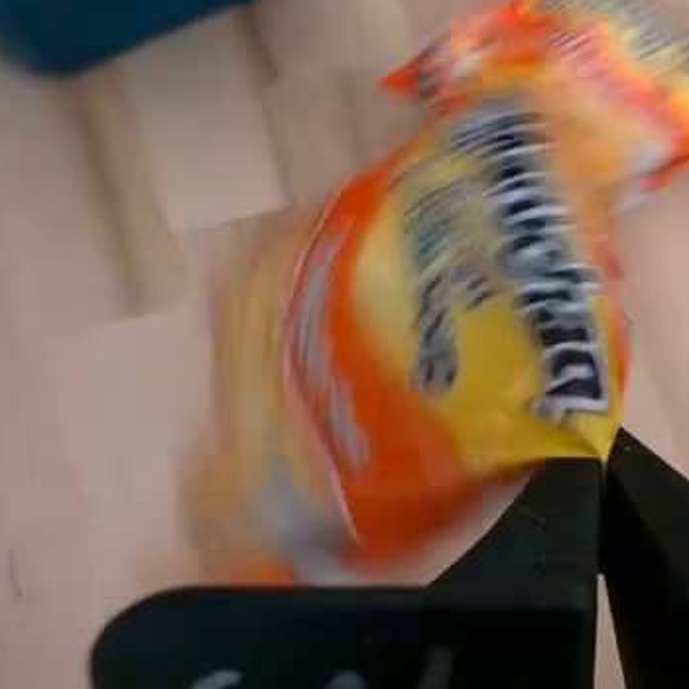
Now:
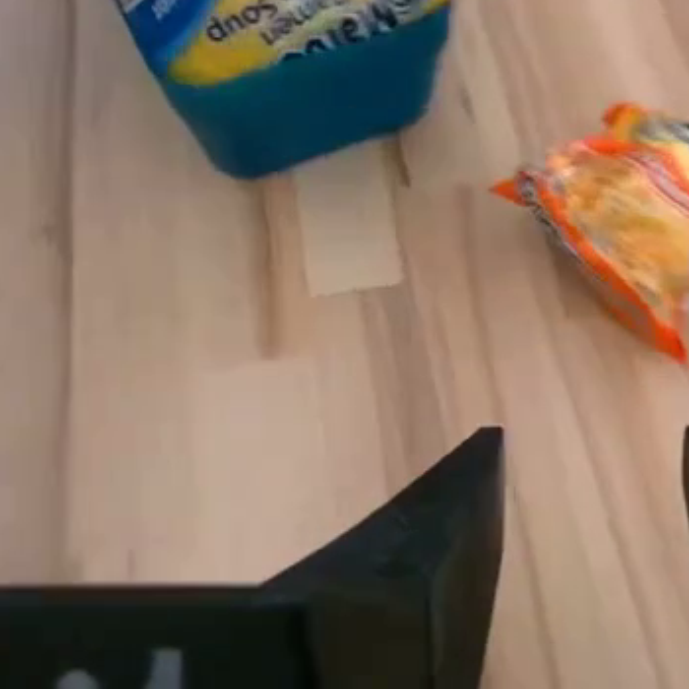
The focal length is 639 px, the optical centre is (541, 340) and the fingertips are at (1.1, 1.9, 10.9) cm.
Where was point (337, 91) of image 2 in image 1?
out of view
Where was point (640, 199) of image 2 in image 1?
[562, 94]
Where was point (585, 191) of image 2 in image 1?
[496, 85]
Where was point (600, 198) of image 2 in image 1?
[515, 93]
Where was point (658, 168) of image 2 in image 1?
[582, 52]
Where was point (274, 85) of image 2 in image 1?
out of view
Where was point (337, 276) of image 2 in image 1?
[205, 207]
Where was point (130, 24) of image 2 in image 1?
out of view
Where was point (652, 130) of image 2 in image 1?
out of view
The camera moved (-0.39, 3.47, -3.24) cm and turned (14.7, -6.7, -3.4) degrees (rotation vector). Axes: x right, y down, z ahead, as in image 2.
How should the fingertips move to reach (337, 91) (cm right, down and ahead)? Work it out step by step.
Same point in image 1: out of view, so can't triangulate
Depth by eye ≈ 27.1 cm
Right of the camera = (x − centre x) × depth ÷ focal length = (337 − 541) × 27.1 ÷ 639 = -8.7 cm
Down from the camera = (y − centre y) × depth ÷ focal length = (91 − 340) × 27.1 ÷ 639 = -10.6 cm
Offset = (right, down, depth) − fingertips = (-8.7, -10.6, 27.1) − (1.1, 1.9, 10.9) = (-9.8, -12.5, 16.2) cm
Between the fingers? no
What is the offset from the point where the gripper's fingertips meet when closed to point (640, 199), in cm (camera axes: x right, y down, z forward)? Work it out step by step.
Same point in image 1: (562, 94)
Lens distortion: small
Without the rotation = (562, 94) rotated by (-14.7, 6.7, 3.4) degrees = (643, 271)
Disparity in y = 271 − 199 = 72 px
Pixels from centre = 271 − 340 = -69 px
Depth = (focal length × move down − pixels from centre × move ahead) ÷ disparity = (639 × 3.47 − (-69) × (-3.24)) ÷ 72 = (2217.33 − 223.56) ÷ 72 = 1993.77 ÷ 72 = 27.7 cm
Right of the camera = (x − centre x) × depth ÷ focal length = (640 − 541) × 27.7 ÷ 639 = 4.3 cm
Down from the camera = (y − centre y) × depth ÷ focal length = (199 − 340) × 27.7 ÷ 639 = -6.1 cm
Offset = (right, down, depth) − fingertips = (4.3, -6.1, 27.7) − (1.1, 1.9, 10.9) = (3.2, -8.0, 16.8) cm
Between the fingers? no
